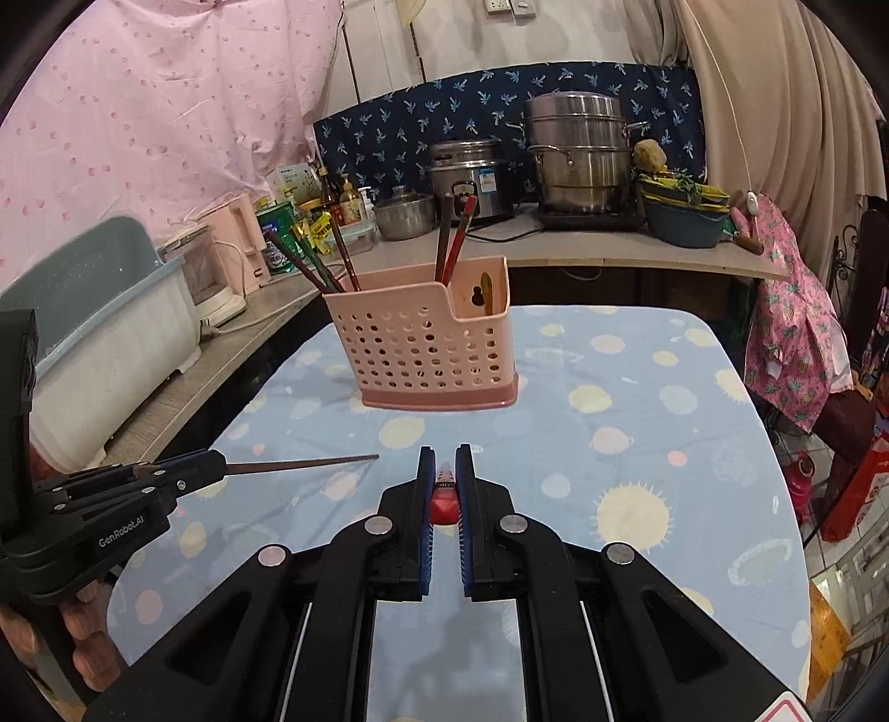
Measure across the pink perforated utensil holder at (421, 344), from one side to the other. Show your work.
True size ≈ 15.9 cm
Opposite edges: (413, 265), (429, 410)
Apparent size = √((429 - 413)² + (410 - 265)²) = 146 px
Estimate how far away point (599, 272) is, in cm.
70.3
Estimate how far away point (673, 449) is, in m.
0.26
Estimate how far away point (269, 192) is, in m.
0.98
